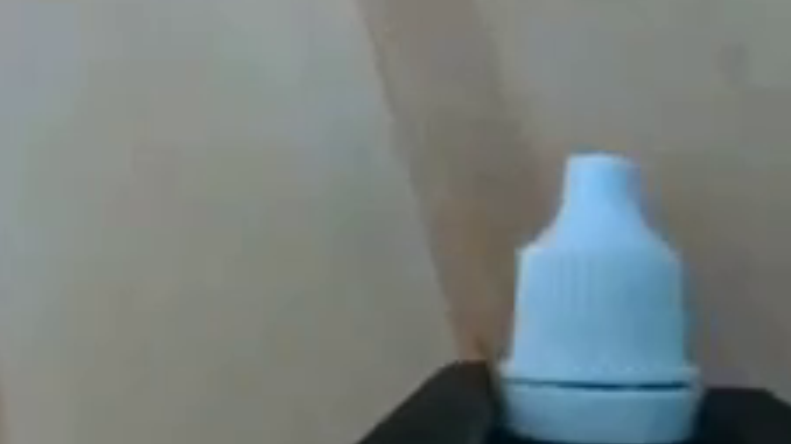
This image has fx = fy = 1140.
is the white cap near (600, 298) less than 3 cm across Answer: Yep
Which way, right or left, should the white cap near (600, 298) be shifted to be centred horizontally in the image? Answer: Left
